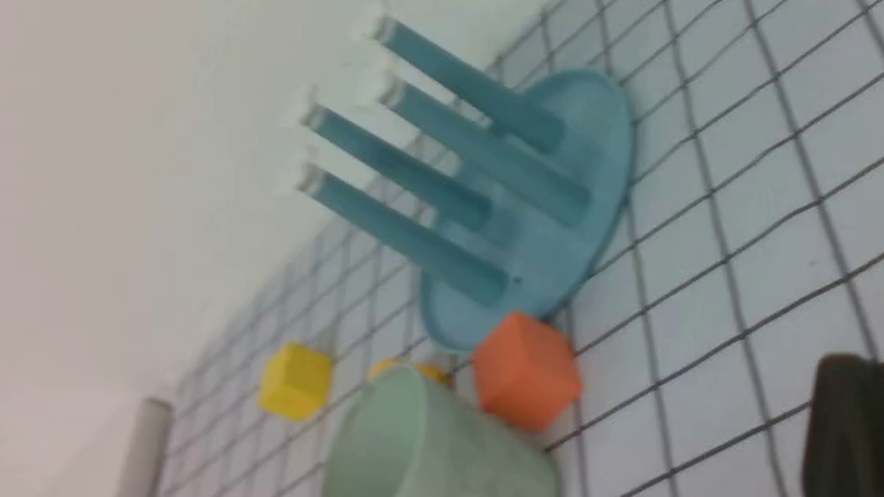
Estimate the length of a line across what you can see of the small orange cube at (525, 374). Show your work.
Physical size ≈ 4.8 cm
Endpoints: (487, 336), (564, 413)
Size in the image = sqrt((564 - 487)^2 + (413 - 336)^2) = 109 px
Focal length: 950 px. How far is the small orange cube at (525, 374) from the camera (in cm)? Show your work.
Depth = focal length * physical size / size in the image = 950 * 4.8 / 109 = 41.8 cm
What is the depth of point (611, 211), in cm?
46.1
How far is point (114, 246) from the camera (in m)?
0.797
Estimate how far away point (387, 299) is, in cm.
61.9
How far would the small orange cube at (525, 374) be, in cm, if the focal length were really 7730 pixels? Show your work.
Depth = focal length * physical size / size in the image = 7730 * 4.8 / 109 = 340.4 cm
